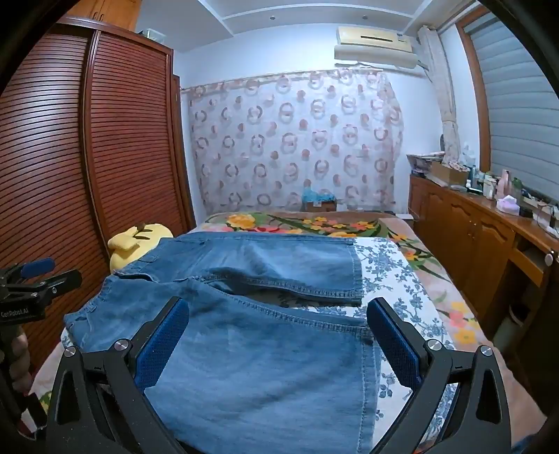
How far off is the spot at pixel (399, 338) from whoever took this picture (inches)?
About 2.8in from the camera.
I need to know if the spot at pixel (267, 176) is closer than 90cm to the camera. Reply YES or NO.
NO
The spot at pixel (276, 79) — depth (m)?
About 1.740m.
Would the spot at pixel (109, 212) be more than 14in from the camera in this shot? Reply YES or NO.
YES
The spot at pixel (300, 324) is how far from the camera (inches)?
It's about 10.6in away.
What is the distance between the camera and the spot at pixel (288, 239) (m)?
0.523m.
